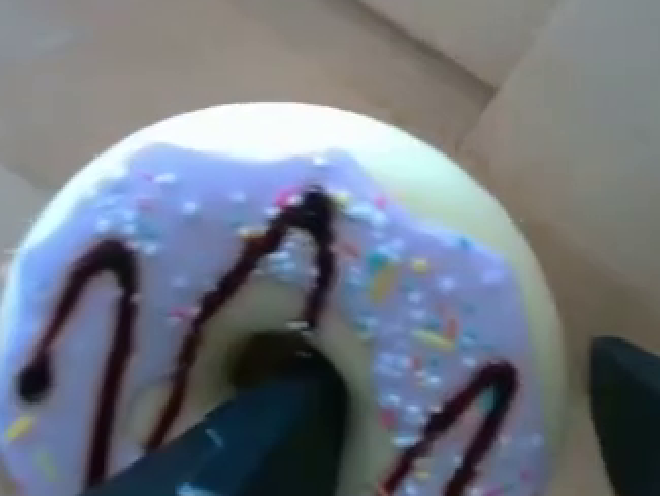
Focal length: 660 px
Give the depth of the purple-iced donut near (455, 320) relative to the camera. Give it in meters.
It's about 0.08 m away.
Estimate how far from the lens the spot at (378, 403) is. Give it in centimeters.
I'd estimate 9 cm.
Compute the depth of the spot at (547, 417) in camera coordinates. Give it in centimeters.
That's 8 cm.
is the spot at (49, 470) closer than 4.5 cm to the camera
No.
